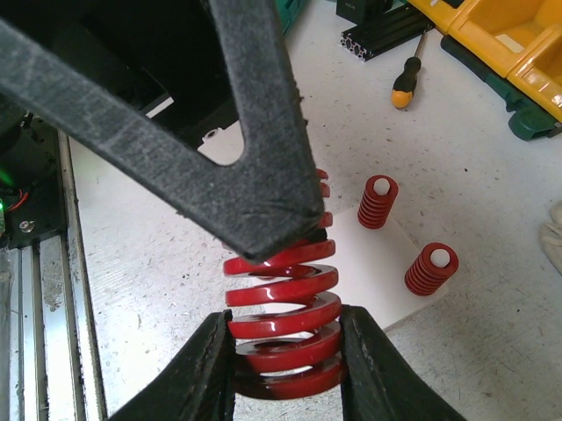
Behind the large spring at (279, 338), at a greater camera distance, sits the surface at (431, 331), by 218 mm.
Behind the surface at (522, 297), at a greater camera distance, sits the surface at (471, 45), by 152 mm.
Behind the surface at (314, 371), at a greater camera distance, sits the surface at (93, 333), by 237 mm.
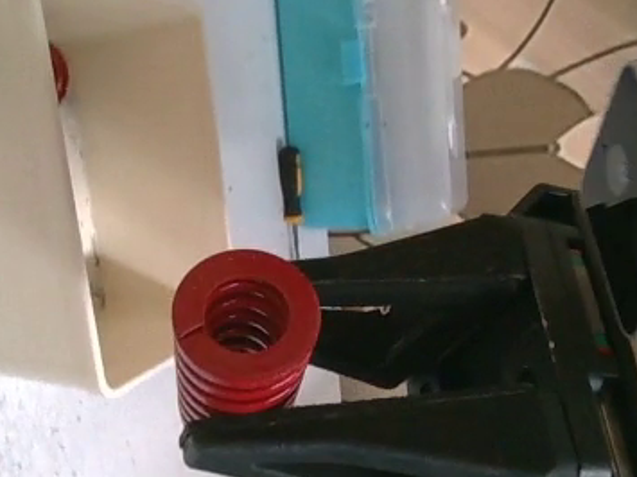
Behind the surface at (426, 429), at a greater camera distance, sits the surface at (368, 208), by 436 mm.
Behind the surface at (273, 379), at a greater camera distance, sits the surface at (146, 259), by 222 mm.
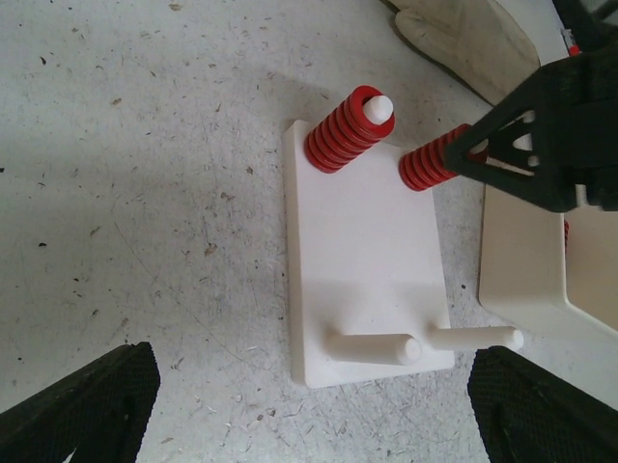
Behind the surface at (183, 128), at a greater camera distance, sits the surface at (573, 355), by 159 mm.
